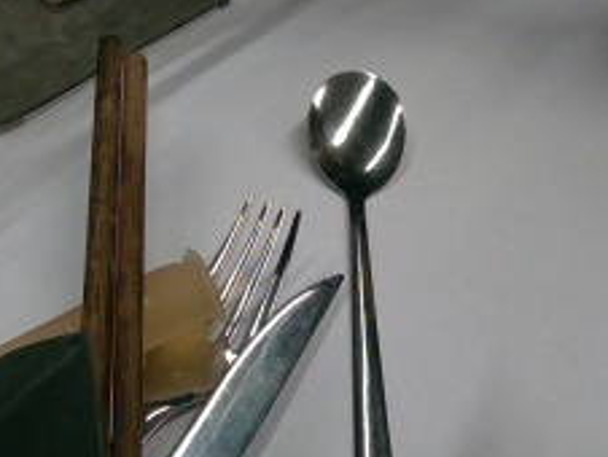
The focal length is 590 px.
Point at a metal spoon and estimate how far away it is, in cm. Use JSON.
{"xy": [361, 326], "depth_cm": 16.6}
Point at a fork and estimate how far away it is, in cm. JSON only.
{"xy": [259, 256], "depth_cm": 18.1}
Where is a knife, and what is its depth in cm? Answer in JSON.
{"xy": [232, 407], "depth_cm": 14.3}
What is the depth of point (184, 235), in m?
0.183
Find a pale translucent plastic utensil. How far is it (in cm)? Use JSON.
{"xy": [165, 315], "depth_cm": 14.3}
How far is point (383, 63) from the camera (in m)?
0.266
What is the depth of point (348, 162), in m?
0.203
